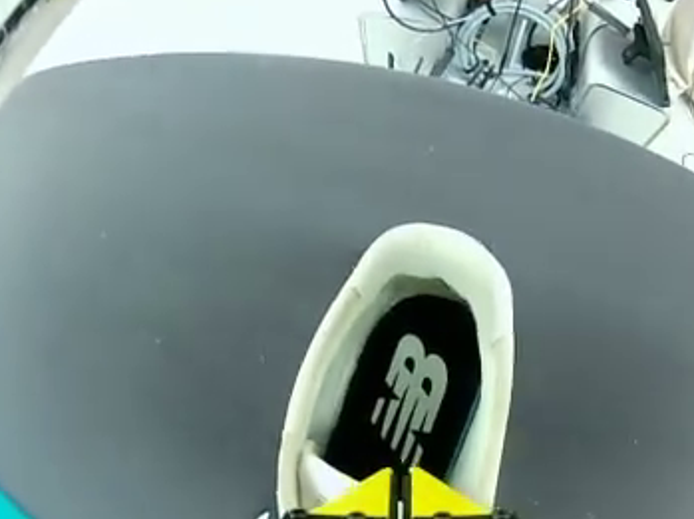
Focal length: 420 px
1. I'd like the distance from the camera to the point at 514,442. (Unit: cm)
19.7 cm.
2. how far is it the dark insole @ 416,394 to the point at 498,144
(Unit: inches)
6.9 in.
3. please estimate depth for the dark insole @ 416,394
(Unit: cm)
15.1 cm.
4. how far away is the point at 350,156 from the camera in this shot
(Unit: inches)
10.3 in.
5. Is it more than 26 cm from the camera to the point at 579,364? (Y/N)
N.
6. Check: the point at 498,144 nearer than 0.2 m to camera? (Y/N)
N.
